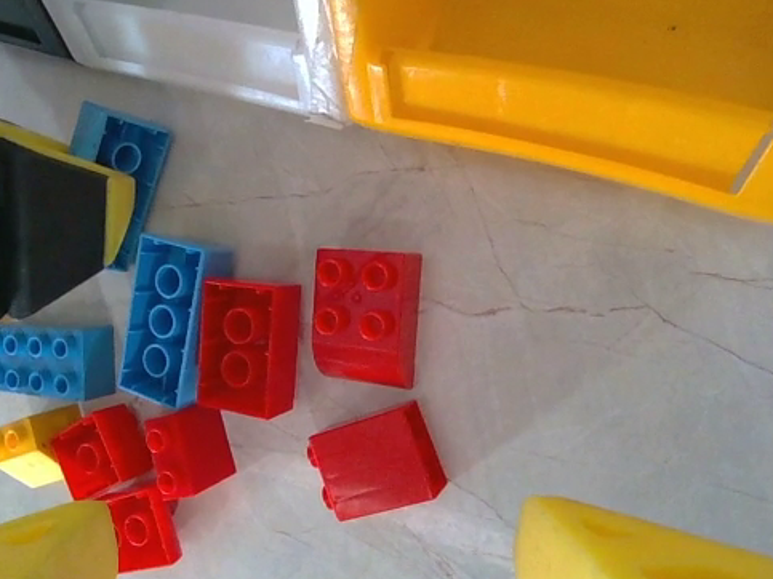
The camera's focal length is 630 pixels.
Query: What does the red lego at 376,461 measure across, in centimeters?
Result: approximately 4.0 cm
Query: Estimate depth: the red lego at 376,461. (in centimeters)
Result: approximately 21.2 cm
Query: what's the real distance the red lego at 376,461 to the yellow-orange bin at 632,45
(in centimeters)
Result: approximately 15.0 cm
